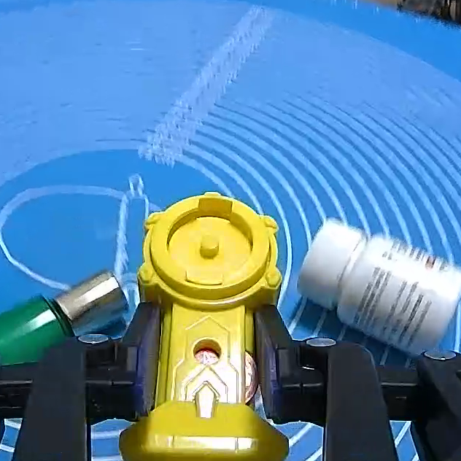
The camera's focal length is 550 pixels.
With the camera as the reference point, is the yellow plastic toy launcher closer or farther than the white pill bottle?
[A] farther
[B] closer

B

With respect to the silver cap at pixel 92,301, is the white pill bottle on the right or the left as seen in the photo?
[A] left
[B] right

B

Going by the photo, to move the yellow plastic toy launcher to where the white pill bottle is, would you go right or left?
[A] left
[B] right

B

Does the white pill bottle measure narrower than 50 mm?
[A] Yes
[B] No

A

